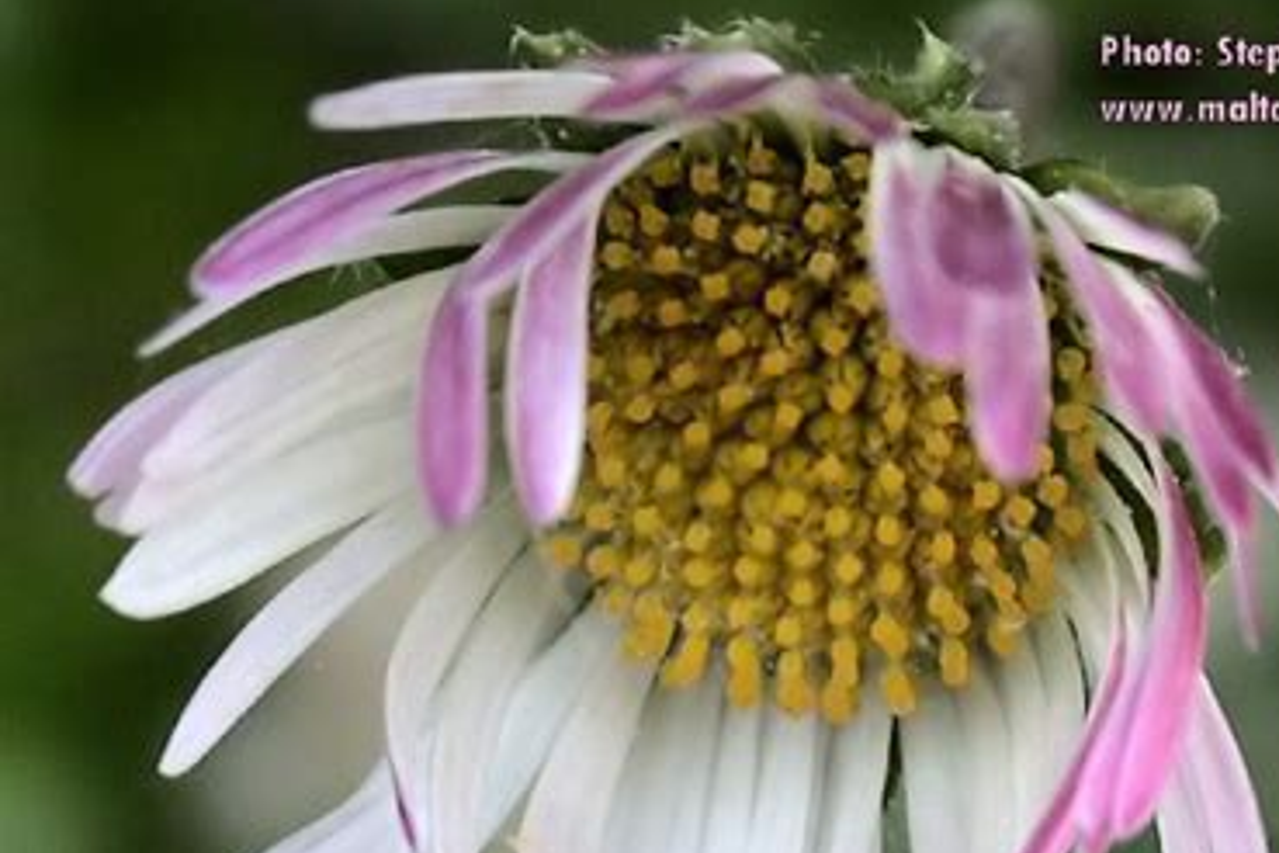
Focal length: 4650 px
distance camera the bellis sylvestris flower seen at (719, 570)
8.4cm
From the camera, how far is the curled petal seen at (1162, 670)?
7.3cm
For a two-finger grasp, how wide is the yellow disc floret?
1.0cm
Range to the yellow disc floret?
8.2cm
